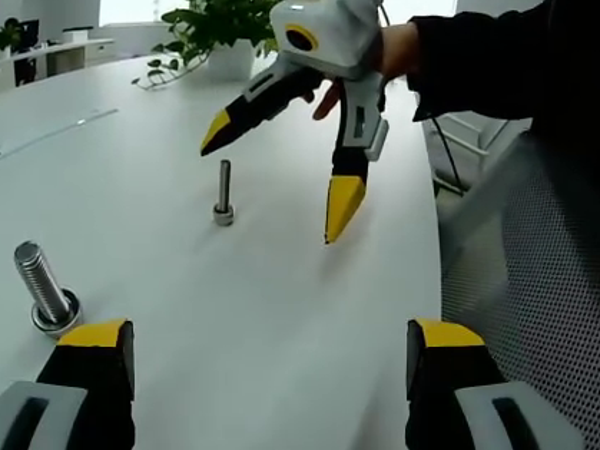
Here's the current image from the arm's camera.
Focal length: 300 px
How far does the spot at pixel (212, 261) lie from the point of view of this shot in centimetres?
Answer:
23.6 cm
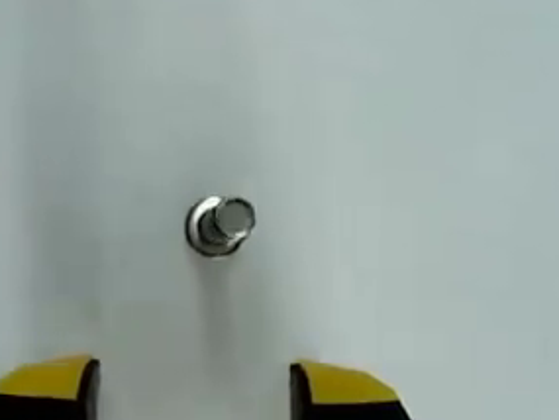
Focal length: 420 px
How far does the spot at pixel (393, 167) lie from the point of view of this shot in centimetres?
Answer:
16.1 cm
